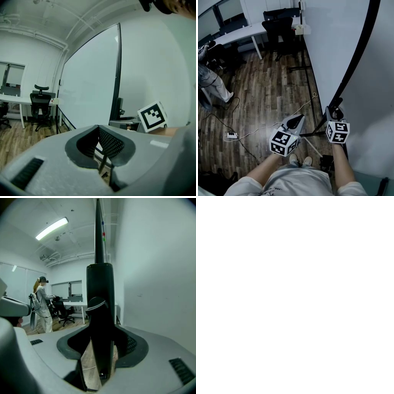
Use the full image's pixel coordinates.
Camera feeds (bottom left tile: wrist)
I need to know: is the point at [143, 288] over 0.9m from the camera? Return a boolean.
False
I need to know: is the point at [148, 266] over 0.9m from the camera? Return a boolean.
False
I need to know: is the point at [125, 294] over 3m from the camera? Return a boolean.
False
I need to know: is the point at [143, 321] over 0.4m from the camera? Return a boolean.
True
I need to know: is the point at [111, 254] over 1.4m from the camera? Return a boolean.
True
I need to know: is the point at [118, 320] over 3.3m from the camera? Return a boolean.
False
